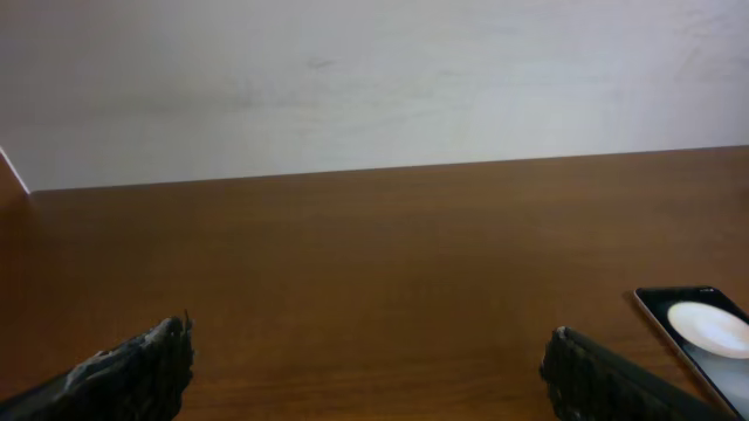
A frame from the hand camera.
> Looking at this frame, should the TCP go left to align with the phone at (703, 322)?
nope
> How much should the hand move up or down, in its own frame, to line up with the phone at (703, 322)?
down: 5.7 in
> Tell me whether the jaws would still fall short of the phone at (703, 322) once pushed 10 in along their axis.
nope
